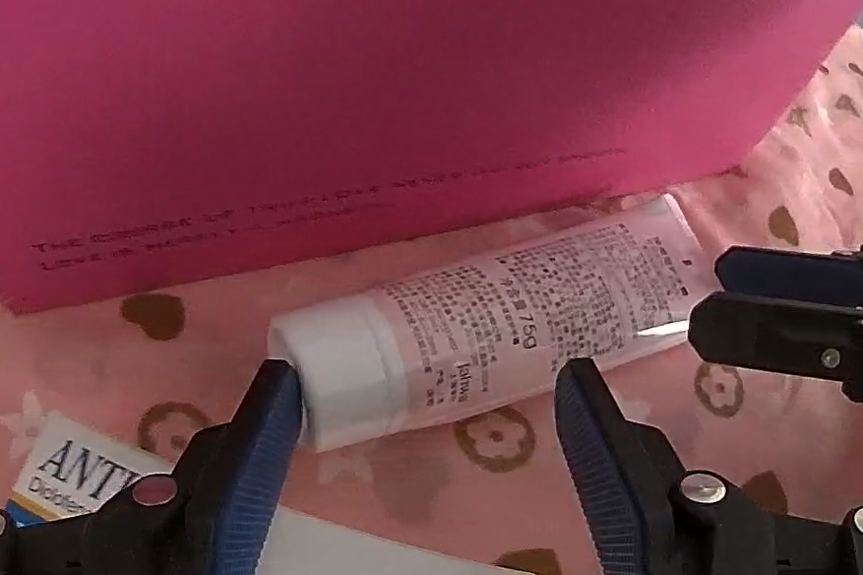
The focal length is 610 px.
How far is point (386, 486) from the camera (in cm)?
13.5
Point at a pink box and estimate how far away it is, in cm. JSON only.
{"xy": [207, 2], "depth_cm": 9.4}
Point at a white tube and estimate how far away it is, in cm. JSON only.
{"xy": [447, 344], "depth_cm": 13.3}
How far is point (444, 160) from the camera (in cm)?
15.8
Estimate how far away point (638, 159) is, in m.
0.199
